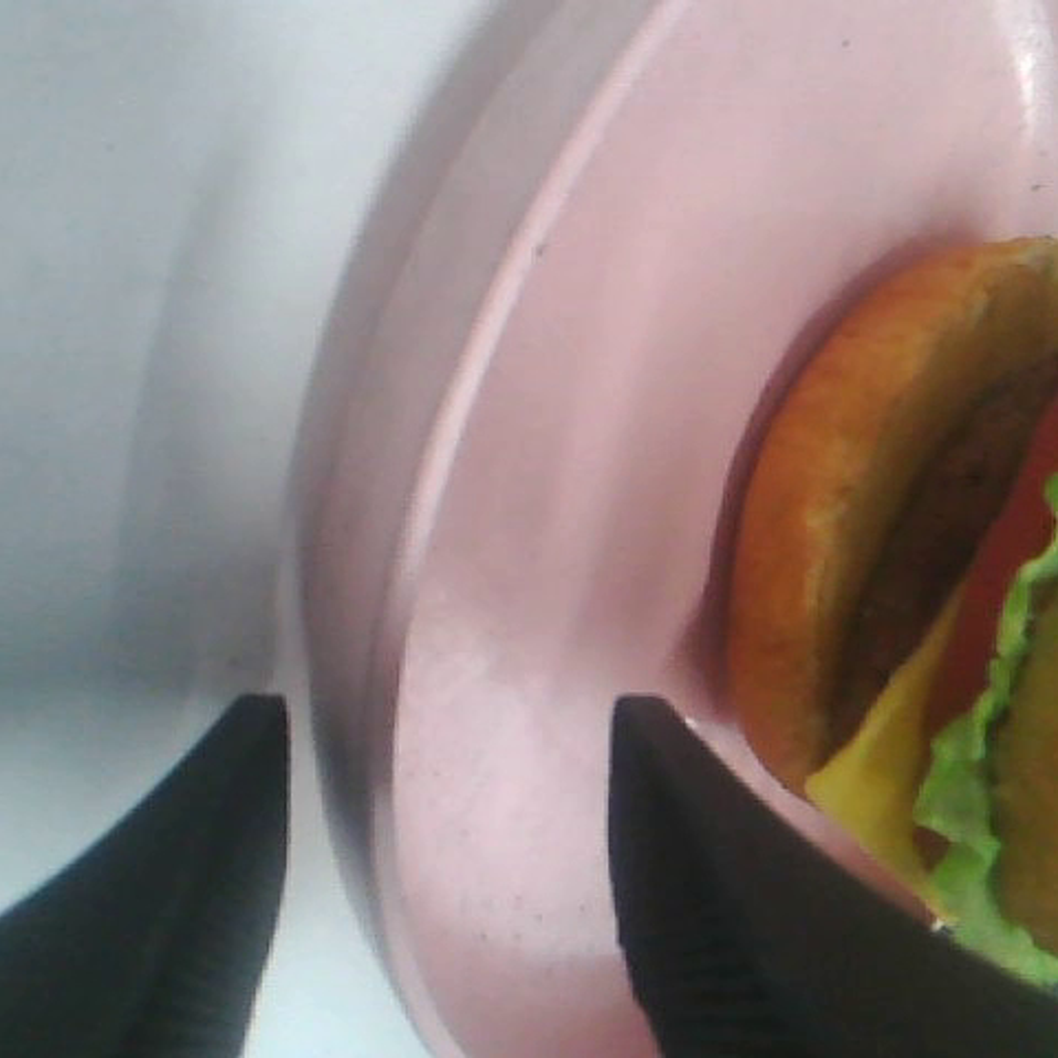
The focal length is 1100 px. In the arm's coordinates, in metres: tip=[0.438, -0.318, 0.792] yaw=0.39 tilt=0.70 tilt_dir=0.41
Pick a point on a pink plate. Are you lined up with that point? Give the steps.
Pink plate: at (631, 441)
Going straight down, the gripper lands at: (343, 696)
Error right in the image: about 0.055 m
Error up in the image: about 0.022 m
Image right, in the arm's axes = (cos(yaw), sin(yaw)) = (cos(0.39), sin(0.39)) = (0.925, 0.380)
Image up, in the arm's axes = (-sin(yaw), cos(yaw)) = (-0.380, 0.925)
Move = error right * image right + error up * image up = 0.055 * (0.925, 0.380) + 0.022 * (-0.380, 0.925) = (0.043, 0.041) m
New position = tip + move = (0.438, -0.318) + (0.043, 0.041) = (0.481, -0.277) m
Distance to move = sqrt(0.043^2 + 0.041^2) = 0.059 m
Lined up (within 0.02 m)? 0.059 >= 0.02, so no
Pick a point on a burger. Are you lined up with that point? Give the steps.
Burger: at (951, 640)
Going straight down, the gripper lands at: (343, 696)
Error right in the image: about 0.069 m
Error up in the image: about 0.002 m
Image right, in the arm's axes = (cos(yaw), sin(yaw)) = (cos(0.39), sin(0.39)) = (0.925, 0.380)
Image up, in the arm's axes = (-sin(yaw), cos(yaw)) = (-0.380, 0.925)
Move = error right * image right + error up * image up = 0.069 * (0.925, 0.380) + 0.002 * (-0.380, 0.925) = (0.063, 0.028) m
New position = tip + move = (0.438, -0.318) + (0.063, 0.028) = (0.501, -0.290) m
Distance to move = sqrt(0.063^2 + 0.028^2) = 0.069 m
Lined up (within 0.02 m)? 0.069 >= 0.02, so no
